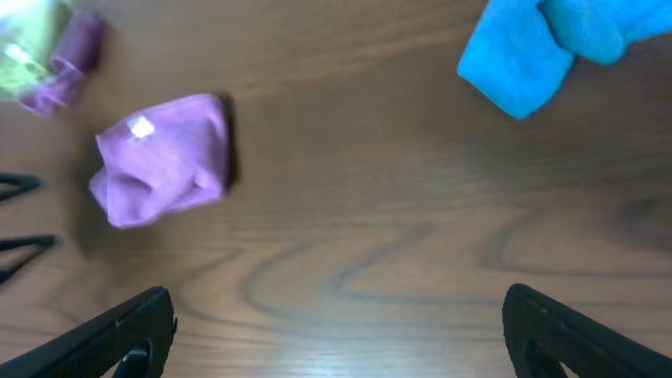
pixel (623, 76) z distance from camera = 27.4cm
pixel (476, 71)/pixel (194, 279) closer to camera = Pixel (476, 71)
camera depth of pixel (55, 208) = 49.1cm
pixel (231, 340) depth (from camera) = 33.8cm
pixel (265, 226) depth value = 35.8cm
d(pixel (476, 71), pixel (231, 340)) = 34.2cm
